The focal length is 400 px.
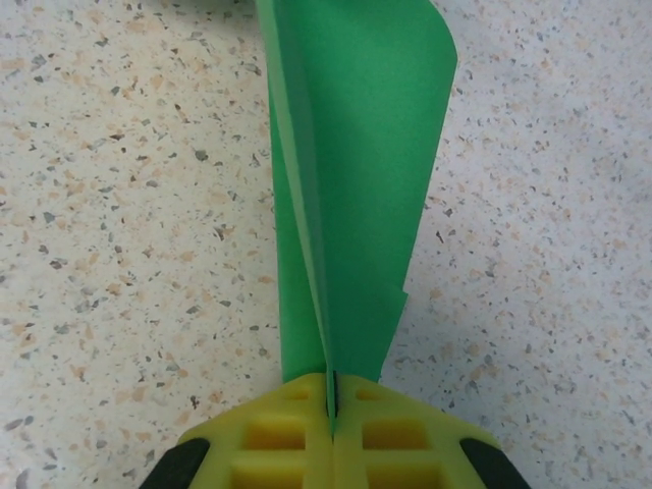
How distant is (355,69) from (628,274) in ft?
0.417

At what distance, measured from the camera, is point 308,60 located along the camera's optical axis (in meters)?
0.137

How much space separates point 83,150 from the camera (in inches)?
4.20

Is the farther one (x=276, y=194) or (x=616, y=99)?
(x=616, y=99)

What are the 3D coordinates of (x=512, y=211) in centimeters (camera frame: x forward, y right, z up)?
(14.2, 6.7, 1.3)

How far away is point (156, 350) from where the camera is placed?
9.7cm

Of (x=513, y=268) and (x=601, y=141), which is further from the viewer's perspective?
(x=601, y=141)

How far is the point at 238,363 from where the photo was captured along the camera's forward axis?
0.333 ft

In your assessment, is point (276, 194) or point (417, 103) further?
point (417, 103)

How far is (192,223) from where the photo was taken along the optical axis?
4.29 inches

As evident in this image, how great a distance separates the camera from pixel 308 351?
0.105 meters

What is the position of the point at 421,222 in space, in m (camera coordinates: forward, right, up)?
(0.130, 0.031, 0.008)

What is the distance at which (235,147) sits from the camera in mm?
120

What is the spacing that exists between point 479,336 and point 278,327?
63 mm

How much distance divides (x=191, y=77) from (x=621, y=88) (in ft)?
0.629

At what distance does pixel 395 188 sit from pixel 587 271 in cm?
7.9

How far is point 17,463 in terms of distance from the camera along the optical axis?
0.083 metres

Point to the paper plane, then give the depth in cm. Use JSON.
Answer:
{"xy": [357, 153], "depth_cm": 13.0}
